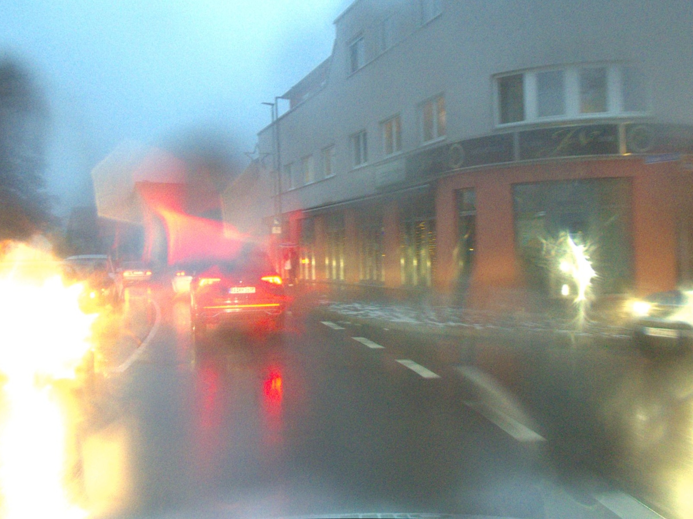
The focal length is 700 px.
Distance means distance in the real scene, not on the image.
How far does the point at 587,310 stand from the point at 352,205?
1335cm

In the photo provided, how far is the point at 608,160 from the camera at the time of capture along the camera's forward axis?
17523mm

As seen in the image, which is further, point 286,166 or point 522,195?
point 286,166

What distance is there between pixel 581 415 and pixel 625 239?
469cm

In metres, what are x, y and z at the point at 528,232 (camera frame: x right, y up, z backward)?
(4.85, 0.71, -18.60)

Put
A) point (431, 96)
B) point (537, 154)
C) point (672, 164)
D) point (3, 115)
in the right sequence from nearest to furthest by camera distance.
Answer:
1. point (672, 164)
2. point (537, 154)
3. point (431, 96)
4. point (3, 115)

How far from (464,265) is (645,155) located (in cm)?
633

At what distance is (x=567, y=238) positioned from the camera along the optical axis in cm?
1799

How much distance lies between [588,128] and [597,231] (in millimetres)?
2506

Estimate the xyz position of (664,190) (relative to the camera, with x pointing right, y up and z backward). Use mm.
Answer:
(8096, 1690, -17638)

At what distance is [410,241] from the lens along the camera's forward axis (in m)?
22.8

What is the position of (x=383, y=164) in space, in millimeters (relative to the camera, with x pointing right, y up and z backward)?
(1317, 3200, -24628)

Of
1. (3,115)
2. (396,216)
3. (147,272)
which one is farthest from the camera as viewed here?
(3,115)

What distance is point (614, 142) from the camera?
17.4m

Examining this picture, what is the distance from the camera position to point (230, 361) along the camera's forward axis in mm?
13004

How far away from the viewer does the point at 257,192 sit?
50319 mm

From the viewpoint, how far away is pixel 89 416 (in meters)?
6.85

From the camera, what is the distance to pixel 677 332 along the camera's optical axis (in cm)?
931

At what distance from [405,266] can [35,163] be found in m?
38.9

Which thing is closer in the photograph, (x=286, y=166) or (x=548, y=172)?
(x=548, y=172)

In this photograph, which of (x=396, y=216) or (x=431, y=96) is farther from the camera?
(x=396, y=216)

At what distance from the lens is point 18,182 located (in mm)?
47467

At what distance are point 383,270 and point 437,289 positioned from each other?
4575mm
